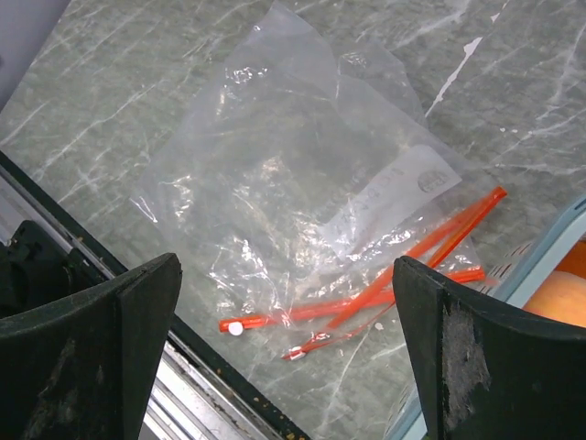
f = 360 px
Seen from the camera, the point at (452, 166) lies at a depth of 356 millimetres.
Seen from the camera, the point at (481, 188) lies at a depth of 347 millimetres.
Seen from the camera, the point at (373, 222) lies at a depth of 369 millimetres.
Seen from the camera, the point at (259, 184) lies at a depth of 404 millimetres.
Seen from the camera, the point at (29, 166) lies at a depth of 492 millimetres.
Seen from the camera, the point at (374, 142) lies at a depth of 378 millimetres.
